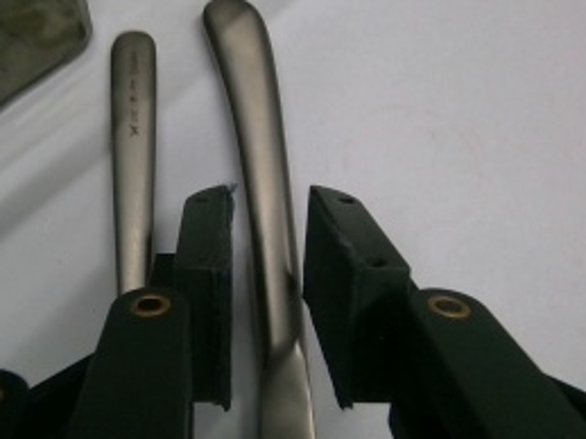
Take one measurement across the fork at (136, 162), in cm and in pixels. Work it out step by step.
True span: about 1.1 cm
Edges: (114, 162), (154, 162)
Span in the image = 154 - 114 = 40 px
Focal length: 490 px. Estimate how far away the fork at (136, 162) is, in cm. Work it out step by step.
Depth = focal length * true span / span in the image = 490 * 1.1 / 40 = 13.5 cm
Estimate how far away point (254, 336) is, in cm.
11.6
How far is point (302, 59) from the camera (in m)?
0.151
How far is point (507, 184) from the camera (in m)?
0.137
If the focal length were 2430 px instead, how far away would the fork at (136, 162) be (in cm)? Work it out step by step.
Depth = focal length * true span / span in the image = 2430 * 1.1 / 40 = 66.8 cm
